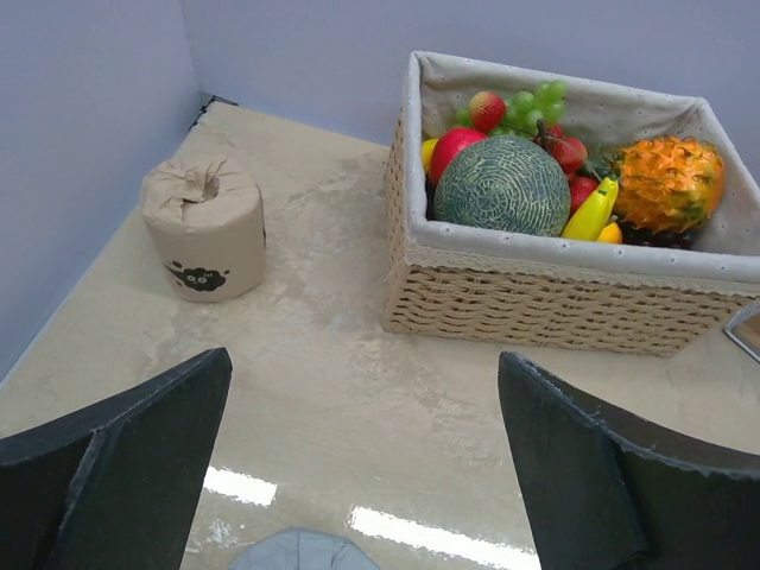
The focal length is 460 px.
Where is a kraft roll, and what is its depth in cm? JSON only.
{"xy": [202, 204], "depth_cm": 41.2}
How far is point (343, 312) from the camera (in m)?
0.507
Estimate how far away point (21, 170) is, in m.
0.410
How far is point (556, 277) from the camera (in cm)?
40.0
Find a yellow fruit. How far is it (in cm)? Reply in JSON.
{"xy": [671, 177], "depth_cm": 45.0}
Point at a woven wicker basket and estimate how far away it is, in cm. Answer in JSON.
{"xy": [457, 291], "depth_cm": 43.0}
